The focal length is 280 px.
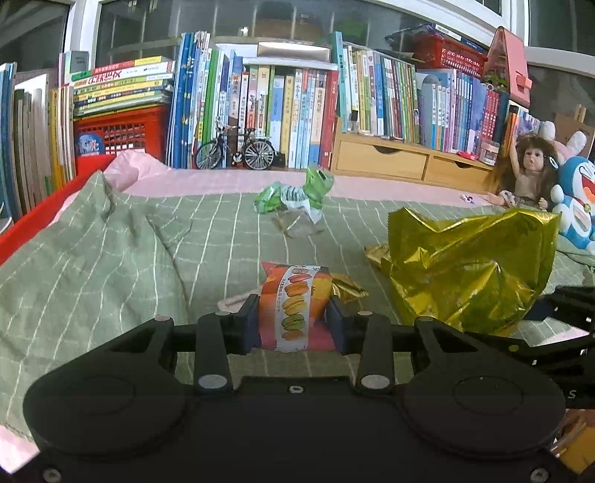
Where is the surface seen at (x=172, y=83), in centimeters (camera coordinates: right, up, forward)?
(-24.8, 30.5, 46.1)

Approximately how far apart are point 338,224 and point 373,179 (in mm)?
269

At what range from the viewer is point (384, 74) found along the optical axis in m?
0.569

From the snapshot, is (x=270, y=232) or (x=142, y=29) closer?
(x=270, y=232)

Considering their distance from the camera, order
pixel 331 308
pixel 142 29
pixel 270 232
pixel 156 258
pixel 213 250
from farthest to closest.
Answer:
1. pixel 142 29
2. pixel 270 232
3. pixel 213 250
4. pixel 156 258
5. pixel 331 308

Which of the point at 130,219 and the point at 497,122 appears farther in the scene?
the point at 497,122

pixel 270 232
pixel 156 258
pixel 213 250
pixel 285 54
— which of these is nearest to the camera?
pixel 156 258

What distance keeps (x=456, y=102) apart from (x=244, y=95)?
534mm

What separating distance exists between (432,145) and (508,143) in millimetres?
252

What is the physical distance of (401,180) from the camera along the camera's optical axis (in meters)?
0.633

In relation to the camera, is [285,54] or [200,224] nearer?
[200,224]

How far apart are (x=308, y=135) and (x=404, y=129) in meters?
0.261

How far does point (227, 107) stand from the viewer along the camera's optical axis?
0.529 m

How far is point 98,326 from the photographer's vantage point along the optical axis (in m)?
0.172

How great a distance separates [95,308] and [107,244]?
0.295 feet

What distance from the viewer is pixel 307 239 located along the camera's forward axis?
328mm

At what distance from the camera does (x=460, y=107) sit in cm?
58.7

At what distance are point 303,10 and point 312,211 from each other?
2.357ft

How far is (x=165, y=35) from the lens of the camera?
0.626 metres

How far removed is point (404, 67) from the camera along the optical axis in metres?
0.562

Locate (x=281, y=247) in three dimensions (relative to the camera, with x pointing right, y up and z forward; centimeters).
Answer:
(-1.6, -1.4, 31.0)

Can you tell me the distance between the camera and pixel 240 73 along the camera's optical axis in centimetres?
50.1

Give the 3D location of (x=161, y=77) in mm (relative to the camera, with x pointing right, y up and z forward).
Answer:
(-264, 310, 437)
